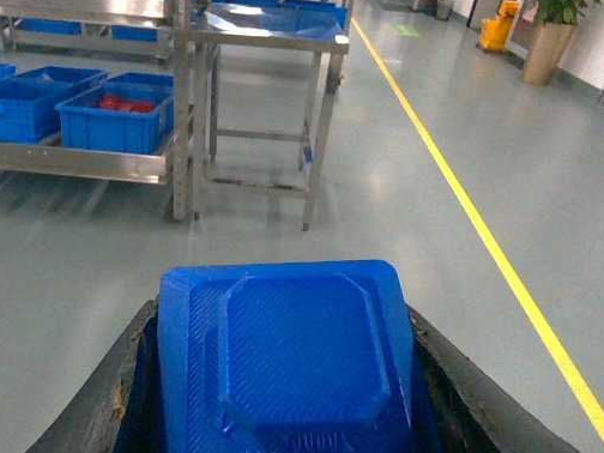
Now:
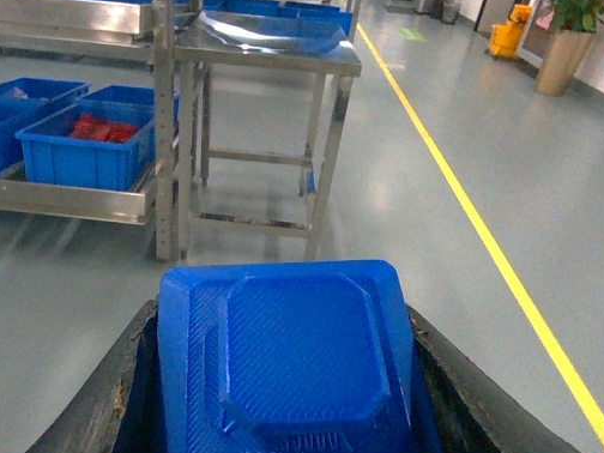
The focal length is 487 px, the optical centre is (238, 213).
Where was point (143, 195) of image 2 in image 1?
[163, 159]
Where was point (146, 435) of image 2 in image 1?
on the gripper
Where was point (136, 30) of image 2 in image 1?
[160, 15]
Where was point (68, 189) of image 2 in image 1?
[100, 154]
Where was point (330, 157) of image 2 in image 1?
[323, 126]
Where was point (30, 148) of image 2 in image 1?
[67, 118]
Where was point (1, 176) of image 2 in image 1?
[41, 144]
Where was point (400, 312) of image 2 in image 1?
on the gripper
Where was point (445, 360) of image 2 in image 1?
on the gripper
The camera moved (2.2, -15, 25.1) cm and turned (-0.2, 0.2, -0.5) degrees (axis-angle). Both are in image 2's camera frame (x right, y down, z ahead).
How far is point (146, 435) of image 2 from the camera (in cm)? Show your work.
Same point in image 1: it moves with the camera, so can't triangulate
Estimated depth ~ 7.9 cm
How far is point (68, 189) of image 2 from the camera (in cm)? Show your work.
Same point in image 1: (100, 154)
Lens distortion: small
Corrected for the turn = (100, 154) rotated by (0.2, -0.2, 0.5) degrees = (99, 151)
Shift in y = 151 - 189 = -38 px
Pixels from centre = 151 - 213 = -62 px
Depth = (focal length * move down - pixels from centre * move ahead) / shift = (487 * (-15) - (-62) * 25.1) / (-38) = (-7305 - (-1556.2)) / (-38) = -5748.8 / (-38) = 151.3 cm
